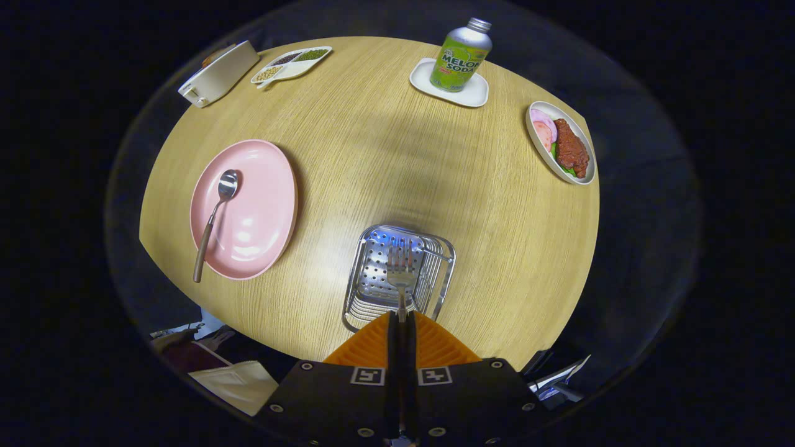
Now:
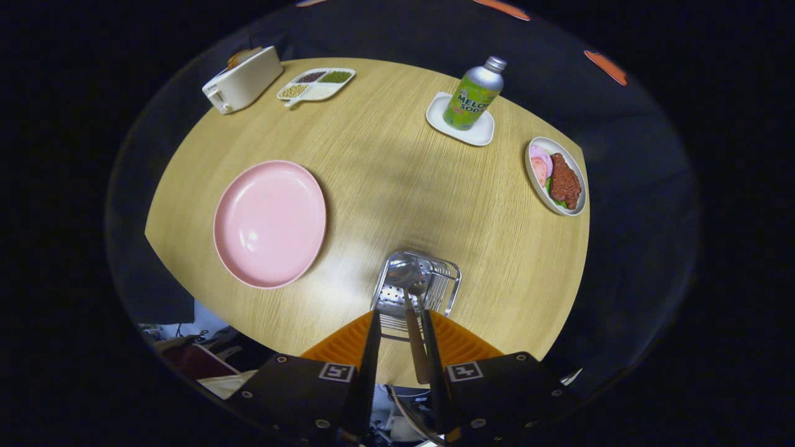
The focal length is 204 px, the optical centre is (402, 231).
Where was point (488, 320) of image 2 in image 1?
[493, 304]
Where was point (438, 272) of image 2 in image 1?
[429, 250]
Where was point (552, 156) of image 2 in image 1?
[555, 121]
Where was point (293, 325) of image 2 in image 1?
[277, 316]
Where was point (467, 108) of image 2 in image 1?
[455, 68]
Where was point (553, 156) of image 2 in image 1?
[556, 121]
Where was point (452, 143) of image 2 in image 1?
[441, 105]
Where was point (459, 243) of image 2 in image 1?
[456, 215]
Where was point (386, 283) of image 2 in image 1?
[370, 264]
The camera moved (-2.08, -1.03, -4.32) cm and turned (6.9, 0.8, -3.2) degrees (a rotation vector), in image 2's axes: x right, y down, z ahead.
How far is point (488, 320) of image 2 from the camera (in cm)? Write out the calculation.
In image 1: (493, 304)
Lens distortion: too large to triangulate
Depth ≈ 28.1 cm
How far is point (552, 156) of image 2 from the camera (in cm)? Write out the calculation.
In image 1: (555, 121)
Lens distortion: too large to triangulate
Depth ≈ 32.8 cm
